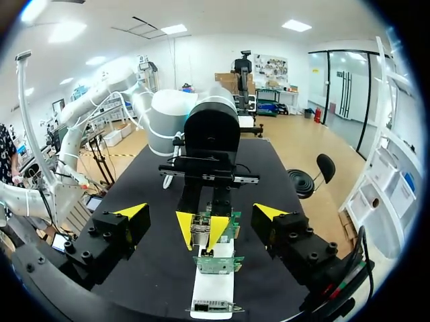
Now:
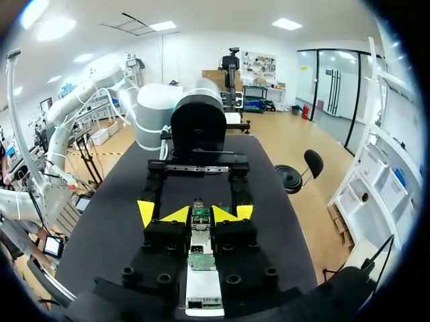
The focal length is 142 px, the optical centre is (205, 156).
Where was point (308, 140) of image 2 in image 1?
[321, 144]
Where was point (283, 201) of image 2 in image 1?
[294, 206]
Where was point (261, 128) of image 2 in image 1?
[273, 132]
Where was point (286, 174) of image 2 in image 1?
[298, 178]
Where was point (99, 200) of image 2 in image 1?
[110, 201]
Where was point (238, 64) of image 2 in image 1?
[250, 67]
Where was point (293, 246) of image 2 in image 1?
hidden
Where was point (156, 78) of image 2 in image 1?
[169, 81]
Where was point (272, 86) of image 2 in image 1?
[284, 89]
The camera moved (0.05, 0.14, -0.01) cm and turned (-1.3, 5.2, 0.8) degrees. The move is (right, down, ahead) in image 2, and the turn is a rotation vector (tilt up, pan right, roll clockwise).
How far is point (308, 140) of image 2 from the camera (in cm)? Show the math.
Same point in image 1: (321, 144)
Lens distortion: too large to triangulate
Depth by eye ≈ 223.7 cm
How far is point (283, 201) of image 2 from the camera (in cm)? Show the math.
Same point in image 1: (294, 206)
Lens distortion: too large to triangulate
Depth by eye ≈ 37.4 cm
